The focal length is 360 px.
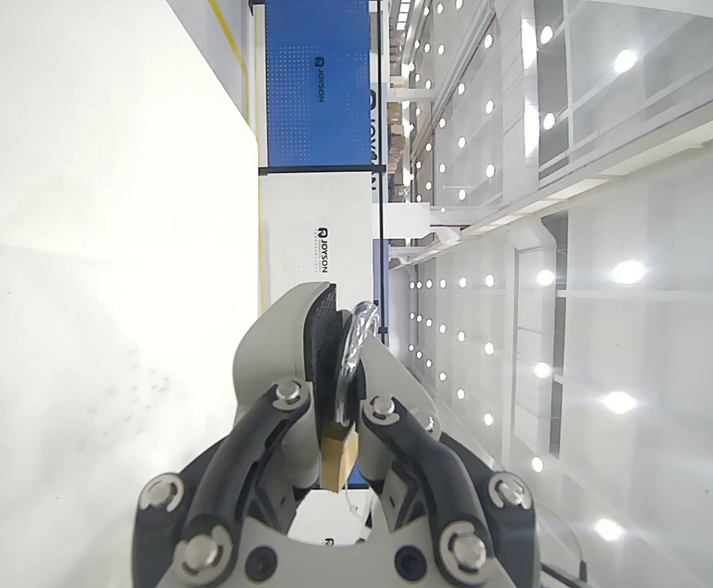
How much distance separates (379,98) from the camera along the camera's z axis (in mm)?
3164

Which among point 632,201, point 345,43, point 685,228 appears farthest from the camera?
point 632,201

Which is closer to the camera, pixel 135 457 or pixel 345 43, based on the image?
pixel 135 457

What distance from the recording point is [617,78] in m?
5.726

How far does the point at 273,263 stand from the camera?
10.722 ft

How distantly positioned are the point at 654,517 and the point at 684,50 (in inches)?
279.02

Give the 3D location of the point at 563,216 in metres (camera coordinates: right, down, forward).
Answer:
(4.806, -1.796, 8.347)

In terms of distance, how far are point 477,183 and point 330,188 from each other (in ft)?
22.559

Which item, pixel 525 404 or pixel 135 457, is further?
pixel 525 404

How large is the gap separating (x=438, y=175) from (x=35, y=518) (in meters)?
10.889

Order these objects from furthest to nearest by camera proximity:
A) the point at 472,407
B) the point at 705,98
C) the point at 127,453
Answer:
the point at 472,407 > the point at 705,98 > the point at 127,453

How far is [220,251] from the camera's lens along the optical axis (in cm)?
49.6

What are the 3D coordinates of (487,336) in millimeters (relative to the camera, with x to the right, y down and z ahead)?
(3466, 1140, 9410)

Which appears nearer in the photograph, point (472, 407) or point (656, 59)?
point (656, 59)

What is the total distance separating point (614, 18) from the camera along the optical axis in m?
5.481

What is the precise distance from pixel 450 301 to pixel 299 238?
26.331ft

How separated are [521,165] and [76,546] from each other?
921.6 cm

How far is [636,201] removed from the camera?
672.3 cm

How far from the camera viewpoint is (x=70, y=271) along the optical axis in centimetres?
21.5

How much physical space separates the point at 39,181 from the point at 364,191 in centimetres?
313.9

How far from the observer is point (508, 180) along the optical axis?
8.200m

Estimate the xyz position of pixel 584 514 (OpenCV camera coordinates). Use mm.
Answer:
(4520, 4334, 6566)

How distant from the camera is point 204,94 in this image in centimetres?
43.4
